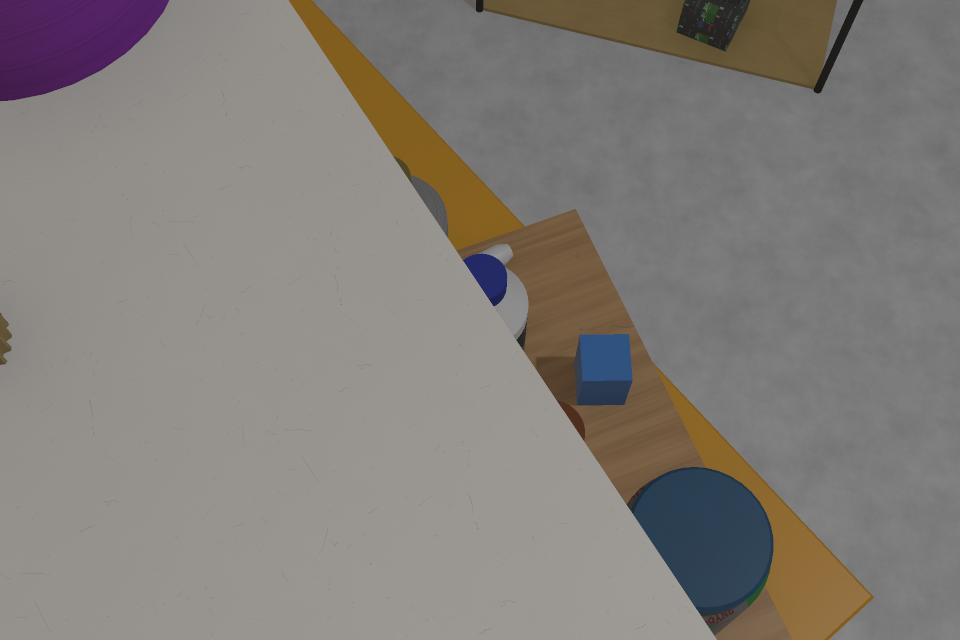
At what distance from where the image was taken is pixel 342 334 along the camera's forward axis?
0.320 metres

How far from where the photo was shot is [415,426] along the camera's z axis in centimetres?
30.8

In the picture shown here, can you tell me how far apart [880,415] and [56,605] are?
155.1cm

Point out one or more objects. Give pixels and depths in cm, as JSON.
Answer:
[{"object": "jar", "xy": [708, 538], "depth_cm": 58.9}]

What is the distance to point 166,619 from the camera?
28.6 cm

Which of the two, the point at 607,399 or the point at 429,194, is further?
the point at 607,399

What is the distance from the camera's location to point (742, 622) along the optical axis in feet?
2.230

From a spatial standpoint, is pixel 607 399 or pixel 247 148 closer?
pixel 247 148

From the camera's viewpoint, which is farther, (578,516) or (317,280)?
(317,280)

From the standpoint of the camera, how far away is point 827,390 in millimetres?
1685

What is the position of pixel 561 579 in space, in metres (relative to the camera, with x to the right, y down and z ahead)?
(0.021, 0.067, 0.291)

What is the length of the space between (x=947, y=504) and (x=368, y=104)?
116.0cm

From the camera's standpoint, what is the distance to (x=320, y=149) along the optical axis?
1.136ft

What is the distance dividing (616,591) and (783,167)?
1661mm

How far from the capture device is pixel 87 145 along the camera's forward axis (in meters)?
0.346

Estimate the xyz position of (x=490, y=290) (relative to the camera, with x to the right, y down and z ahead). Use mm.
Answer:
(6, -17, 644)

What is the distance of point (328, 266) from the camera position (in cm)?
32.9

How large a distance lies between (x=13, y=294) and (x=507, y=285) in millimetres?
372
